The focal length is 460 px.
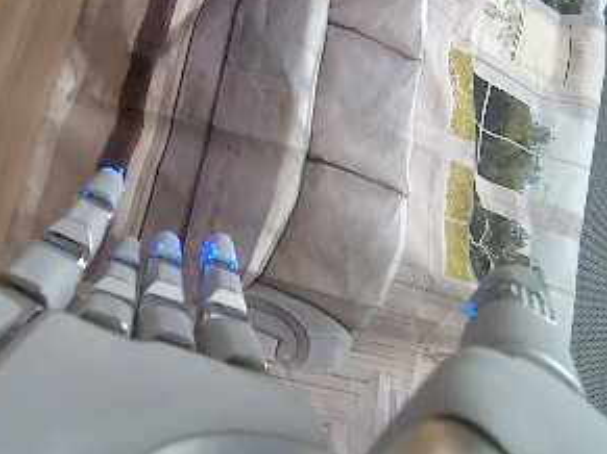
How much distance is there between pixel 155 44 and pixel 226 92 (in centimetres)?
10.3

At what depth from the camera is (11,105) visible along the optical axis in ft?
1.23

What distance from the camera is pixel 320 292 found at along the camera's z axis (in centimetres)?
56.0

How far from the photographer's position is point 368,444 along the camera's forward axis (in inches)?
23.86

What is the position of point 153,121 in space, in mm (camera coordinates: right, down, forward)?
(-180, -116, 528)

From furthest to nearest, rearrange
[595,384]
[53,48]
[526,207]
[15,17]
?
[595,384], [526,207], [53,48], [15,17]

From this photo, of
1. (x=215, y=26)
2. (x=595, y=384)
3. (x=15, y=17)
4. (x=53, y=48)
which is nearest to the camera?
(x=15, y=17)

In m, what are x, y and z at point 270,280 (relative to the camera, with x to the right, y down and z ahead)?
(-0.043, 0.057, 0.537)

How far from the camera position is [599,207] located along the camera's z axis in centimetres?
154.8

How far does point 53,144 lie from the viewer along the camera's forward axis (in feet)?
1.60

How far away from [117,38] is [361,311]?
428 millimetres

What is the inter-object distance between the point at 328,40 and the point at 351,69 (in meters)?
0.04

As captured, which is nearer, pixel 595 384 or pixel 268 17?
pixel 268 17

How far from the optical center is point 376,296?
1.915ft

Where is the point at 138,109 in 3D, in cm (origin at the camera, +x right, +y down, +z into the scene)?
(-19.8, -13.0, 52.6)

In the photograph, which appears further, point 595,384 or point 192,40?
point 595,384

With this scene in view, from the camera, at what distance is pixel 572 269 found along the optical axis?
2.584 feet

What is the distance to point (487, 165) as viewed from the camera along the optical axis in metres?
0.77

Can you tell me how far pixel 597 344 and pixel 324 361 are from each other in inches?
44.52

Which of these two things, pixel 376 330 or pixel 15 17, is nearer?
pixel 15 17

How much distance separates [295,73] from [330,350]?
0.32 metres

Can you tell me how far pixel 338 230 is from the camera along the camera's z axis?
1.824 ft

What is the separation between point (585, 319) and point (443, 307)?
1.05 metres
